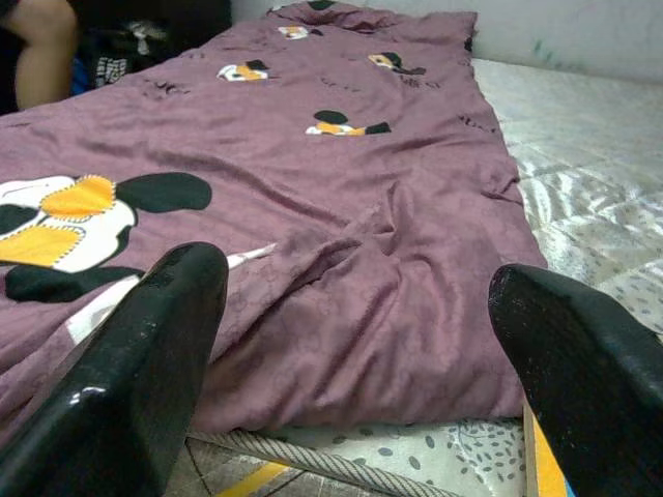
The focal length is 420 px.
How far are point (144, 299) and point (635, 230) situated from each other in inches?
23.13

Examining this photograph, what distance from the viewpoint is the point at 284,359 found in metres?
0.24

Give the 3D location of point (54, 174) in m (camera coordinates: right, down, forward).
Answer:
(-0.302, -0.080, 0.456)

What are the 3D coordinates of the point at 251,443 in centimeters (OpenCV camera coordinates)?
(-4.8, 11.4, 24.5)

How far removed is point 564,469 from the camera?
0.07 meters

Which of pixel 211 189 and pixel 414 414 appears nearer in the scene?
pixel 414 414

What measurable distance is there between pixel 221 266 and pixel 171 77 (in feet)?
2.62

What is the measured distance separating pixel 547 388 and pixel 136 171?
1.609 ft

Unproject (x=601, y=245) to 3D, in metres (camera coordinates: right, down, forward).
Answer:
(0.299, -0.002, 0.468)

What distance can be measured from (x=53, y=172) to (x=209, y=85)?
1.234 feet

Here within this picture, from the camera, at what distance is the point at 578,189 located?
58.3cm

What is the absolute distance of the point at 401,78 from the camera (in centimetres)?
91.1

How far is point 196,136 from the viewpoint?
564 millimetres

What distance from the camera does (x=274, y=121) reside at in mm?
640

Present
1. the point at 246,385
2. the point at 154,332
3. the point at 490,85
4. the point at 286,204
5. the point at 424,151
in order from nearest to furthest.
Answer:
the point at 154,332 → the point at 246,385 → the point at 286,204 → the point at 424,151 → the point at 490,85

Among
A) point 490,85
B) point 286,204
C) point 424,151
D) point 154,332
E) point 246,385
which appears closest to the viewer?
point 154,332

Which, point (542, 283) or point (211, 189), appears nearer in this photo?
point (542, 283)

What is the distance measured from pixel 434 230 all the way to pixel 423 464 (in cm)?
17.0

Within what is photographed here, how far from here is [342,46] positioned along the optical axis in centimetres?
111.4

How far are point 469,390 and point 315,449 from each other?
10.2 centimetres

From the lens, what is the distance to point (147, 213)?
41.3cm

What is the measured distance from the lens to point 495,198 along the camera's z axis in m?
0.49

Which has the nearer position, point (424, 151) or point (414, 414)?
point (414, 414)
